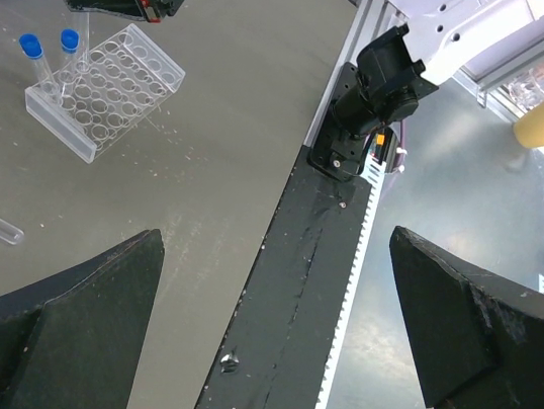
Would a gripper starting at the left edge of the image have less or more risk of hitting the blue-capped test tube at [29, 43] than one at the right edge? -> more
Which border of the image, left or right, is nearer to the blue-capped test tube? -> left
